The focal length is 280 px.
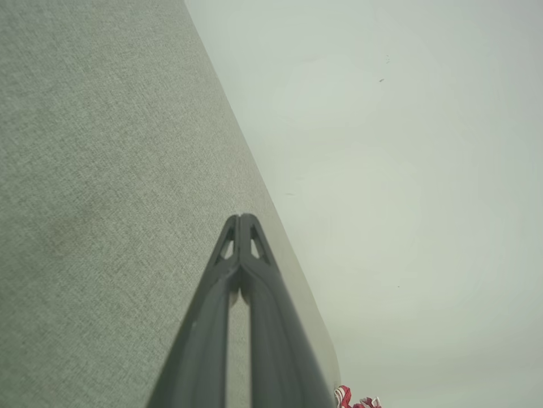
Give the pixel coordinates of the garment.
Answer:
(346, 398)

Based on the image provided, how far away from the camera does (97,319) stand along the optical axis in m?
0.138

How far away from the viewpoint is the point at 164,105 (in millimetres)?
262

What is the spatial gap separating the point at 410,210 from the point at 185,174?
59.2cm

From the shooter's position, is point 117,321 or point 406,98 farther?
point 406,98

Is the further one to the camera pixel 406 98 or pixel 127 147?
pixel 406 98

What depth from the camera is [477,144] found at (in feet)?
1.999

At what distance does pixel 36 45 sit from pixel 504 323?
118.6 centimetres

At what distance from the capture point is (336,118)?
586mm

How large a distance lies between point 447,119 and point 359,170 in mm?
188

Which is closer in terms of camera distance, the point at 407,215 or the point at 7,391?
the point at 7,391

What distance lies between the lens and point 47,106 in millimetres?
140

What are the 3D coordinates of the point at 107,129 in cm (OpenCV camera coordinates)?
(-11.3, -5.2, 17.8)

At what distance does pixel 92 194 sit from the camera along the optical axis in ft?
0.504

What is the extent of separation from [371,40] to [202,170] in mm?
426

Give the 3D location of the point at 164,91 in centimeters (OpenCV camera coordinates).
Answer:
(-10.8, -11.5, 27.2)

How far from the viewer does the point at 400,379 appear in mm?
1027

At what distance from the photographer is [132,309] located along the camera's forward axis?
0.523 ft
